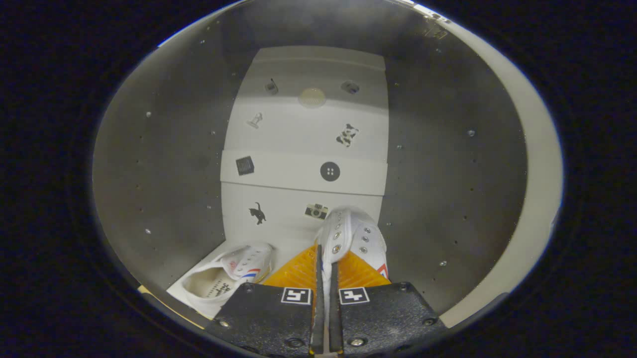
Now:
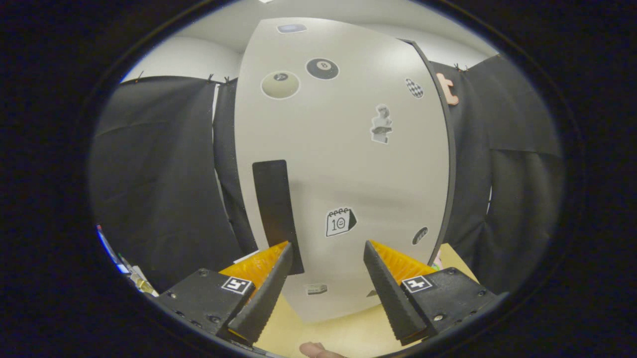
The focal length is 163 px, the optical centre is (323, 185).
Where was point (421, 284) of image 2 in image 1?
on the gripper
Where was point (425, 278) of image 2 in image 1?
on the gripper
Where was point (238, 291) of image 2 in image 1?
on the gripper
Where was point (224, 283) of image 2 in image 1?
on the gripper
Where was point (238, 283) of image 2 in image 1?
on the gripper
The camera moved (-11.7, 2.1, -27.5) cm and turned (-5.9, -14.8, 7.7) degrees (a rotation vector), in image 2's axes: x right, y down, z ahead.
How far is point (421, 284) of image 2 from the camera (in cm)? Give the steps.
In image 1: it moves with the camera, so can't triangulate
Depth by eye ~ 6.3 cm
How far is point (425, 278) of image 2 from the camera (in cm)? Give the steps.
In image 1: it moves with the camera, so can't triangulate
Depth by eye ~ 6.8 cm
